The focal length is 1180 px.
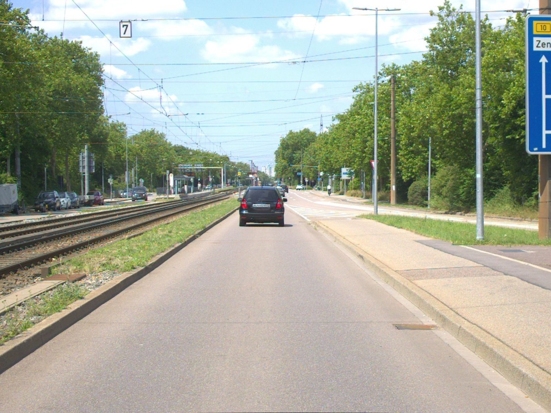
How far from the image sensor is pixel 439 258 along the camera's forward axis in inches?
855

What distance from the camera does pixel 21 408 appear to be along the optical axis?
8.01 m

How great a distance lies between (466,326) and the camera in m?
11.9

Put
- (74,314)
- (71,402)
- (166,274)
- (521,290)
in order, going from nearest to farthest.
(71,402) → (74,314) → (521,290) → (166,274)

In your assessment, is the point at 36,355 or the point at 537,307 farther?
the point at 537,307

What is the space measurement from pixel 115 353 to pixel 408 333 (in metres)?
3.26

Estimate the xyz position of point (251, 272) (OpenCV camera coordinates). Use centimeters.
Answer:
(-41, 115, 2054)

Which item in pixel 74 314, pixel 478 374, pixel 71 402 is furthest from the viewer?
pixel 74 314

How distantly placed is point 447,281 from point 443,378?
7.38 m

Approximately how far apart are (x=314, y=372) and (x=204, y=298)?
6444 millimetres

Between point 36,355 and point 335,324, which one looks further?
point 335,324

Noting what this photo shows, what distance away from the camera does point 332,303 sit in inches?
609

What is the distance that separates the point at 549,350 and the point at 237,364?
8.60 ft

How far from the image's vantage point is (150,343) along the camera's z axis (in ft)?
37.0

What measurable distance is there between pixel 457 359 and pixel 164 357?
2610 mm

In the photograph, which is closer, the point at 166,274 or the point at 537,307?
the point at 537,307

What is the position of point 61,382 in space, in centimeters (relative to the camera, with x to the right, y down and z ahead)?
(-165, 134, 910)

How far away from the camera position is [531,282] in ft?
52.7

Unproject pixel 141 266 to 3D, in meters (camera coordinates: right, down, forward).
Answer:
(-2.25, 1.00, 19.80)

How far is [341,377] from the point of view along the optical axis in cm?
946

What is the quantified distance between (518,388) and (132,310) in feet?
21.3

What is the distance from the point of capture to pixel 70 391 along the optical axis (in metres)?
8.70

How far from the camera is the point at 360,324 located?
43.0 feet
